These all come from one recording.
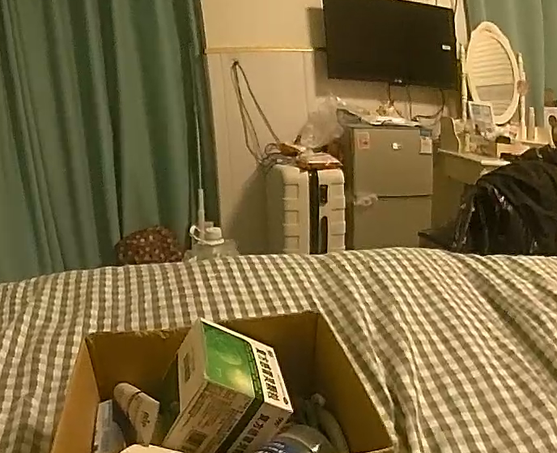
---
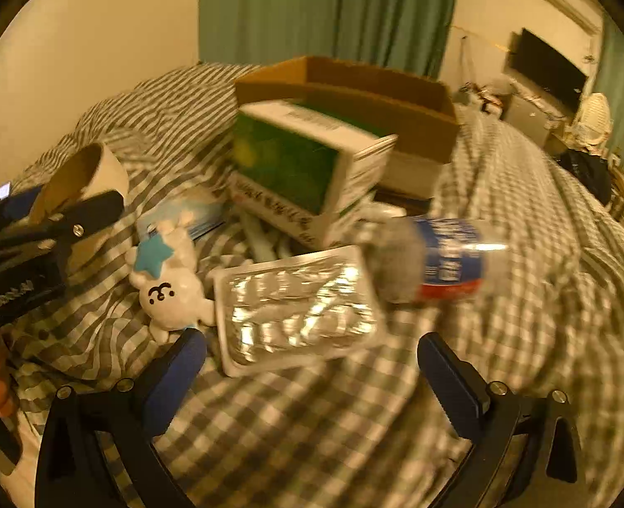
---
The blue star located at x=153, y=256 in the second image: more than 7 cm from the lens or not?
yes
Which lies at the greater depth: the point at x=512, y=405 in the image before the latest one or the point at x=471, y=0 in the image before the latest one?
point at x=471, y=0 in the image before the latest one
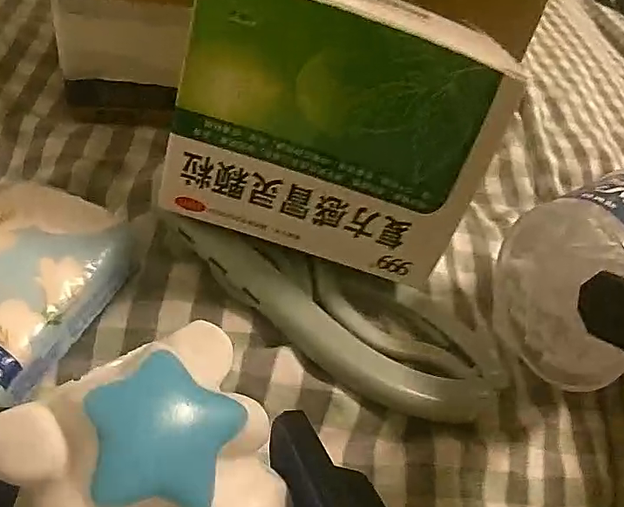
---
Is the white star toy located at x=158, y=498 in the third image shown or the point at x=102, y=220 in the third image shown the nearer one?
white star toy located at x=158, y=498 in the third image shown
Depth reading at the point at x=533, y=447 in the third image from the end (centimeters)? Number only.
39
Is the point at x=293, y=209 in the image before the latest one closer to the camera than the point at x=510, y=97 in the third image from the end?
yes
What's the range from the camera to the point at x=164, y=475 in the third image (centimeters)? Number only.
8
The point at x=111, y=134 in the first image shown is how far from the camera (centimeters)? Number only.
231
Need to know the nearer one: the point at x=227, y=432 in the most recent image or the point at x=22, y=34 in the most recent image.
point at x=227, y=432 in the most recent image
